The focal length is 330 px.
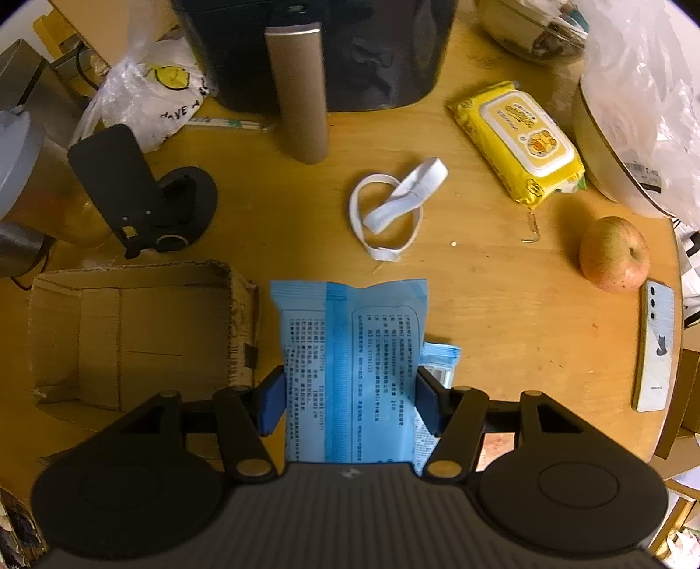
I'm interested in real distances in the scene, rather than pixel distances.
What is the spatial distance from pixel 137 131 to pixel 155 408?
33.1 cm

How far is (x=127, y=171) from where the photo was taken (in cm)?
18.0

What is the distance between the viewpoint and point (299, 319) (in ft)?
0.450

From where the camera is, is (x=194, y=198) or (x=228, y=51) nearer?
(x=228, y=51)

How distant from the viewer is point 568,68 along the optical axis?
31.8 centimetres

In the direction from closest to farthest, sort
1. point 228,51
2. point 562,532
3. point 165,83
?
point 562,532 → point 228,51 → point 165,83

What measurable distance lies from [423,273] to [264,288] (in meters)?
0.139

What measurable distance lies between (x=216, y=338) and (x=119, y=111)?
0.838ft

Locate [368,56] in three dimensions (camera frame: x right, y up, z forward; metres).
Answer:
(0.015, 0.197, 0.212)

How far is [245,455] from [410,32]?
28.8 cm

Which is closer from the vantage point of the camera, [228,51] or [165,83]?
[228,51]

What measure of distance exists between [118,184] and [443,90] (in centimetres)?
33.8

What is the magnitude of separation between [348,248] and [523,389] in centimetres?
20.8

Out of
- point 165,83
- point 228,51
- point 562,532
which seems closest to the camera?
point 562,532

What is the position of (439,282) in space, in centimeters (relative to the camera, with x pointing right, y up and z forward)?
(7.8, 1.4, 27.6)

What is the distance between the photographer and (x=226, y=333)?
0.884 ft

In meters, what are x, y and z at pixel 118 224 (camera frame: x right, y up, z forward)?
(-0.194, 0.062, 0.218)

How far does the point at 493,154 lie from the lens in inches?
10.66

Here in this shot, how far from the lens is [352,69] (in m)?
0.226

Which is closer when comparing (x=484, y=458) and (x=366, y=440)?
(x=366, y=440)

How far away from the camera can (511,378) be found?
0.265 m

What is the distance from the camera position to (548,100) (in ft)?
1.002

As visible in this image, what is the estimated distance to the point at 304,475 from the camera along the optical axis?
5.5cm
